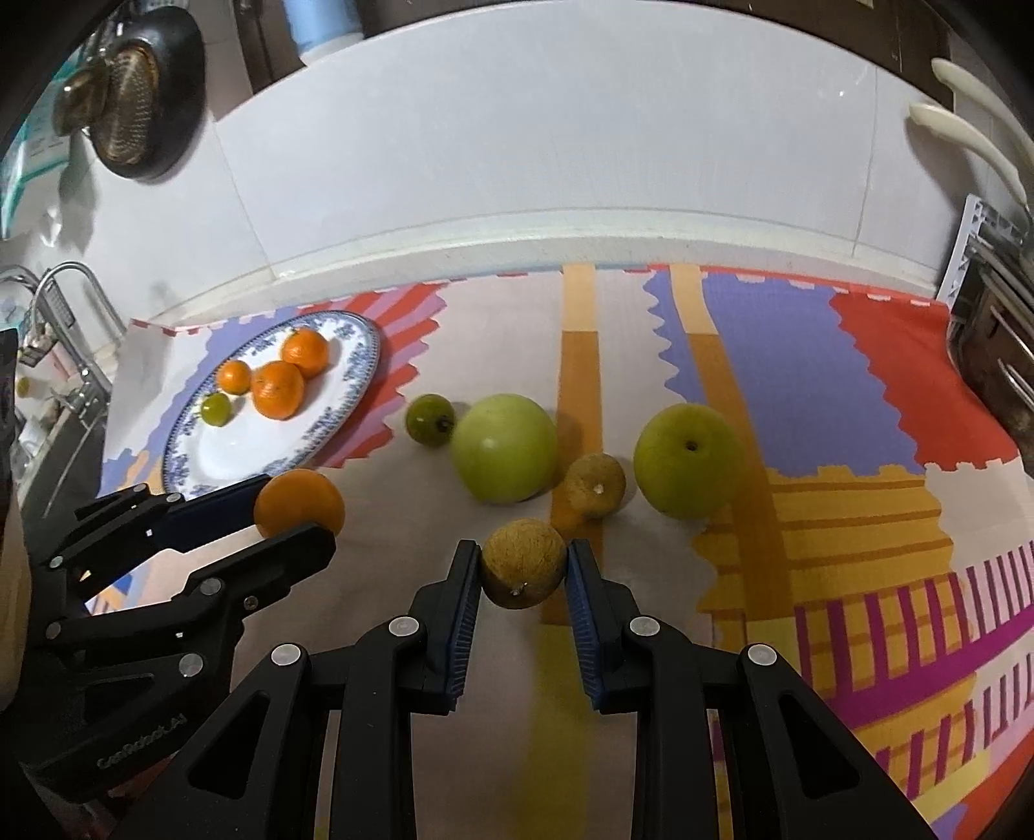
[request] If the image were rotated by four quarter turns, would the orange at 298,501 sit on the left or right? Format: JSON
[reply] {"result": "left"}
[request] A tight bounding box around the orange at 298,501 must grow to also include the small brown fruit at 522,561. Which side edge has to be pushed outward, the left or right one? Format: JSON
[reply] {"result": "right"}
